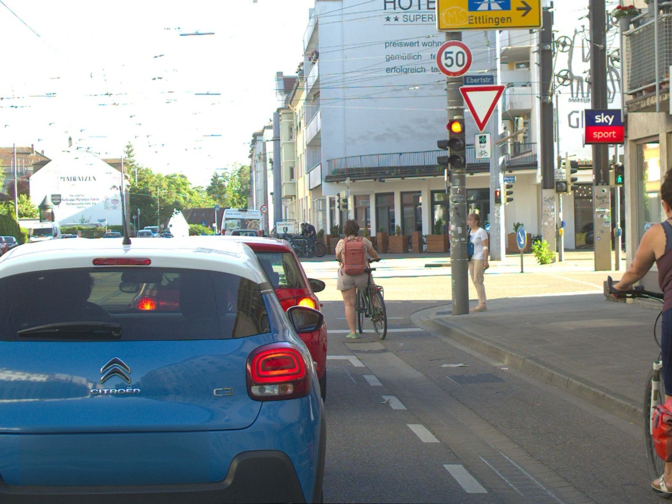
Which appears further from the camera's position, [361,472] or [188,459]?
[361,472]

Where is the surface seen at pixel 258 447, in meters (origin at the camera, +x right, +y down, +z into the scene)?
(-0.30, 0.76, 5.62)

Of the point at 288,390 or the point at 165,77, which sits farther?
the point at 165,77

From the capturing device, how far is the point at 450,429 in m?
11.2

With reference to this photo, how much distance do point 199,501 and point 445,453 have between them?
4575mm

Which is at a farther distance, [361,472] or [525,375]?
[525,375]

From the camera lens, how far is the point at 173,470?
5.54m

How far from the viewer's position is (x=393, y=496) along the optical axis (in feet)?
27.2

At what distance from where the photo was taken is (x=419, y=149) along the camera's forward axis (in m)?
74.2

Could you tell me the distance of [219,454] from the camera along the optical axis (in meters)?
5.51

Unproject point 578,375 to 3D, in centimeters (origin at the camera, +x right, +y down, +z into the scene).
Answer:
(227, 115, 1353)

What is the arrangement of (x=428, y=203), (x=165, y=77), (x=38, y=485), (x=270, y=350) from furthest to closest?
(x=428, y=203) > (x=165, y=77) > (x=270, y=350) > (x=38, y=485)

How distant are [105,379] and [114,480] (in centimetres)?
39

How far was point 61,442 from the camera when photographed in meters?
5.56

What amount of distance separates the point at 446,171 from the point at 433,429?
55.5 meters

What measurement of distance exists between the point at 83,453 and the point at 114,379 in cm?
31

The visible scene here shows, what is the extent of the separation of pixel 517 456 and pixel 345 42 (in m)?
65.2

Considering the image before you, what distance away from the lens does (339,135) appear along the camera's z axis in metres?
74.0

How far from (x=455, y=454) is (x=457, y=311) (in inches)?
603

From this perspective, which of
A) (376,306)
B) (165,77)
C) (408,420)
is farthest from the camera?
(165,77)

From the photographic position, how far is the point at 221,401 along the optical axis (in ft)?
18.5

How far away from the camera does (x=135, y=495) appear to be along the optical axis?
5529 millimetres

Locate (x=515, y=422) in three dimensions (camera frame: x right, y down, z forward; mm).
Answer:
(1424, 1347, 11444)
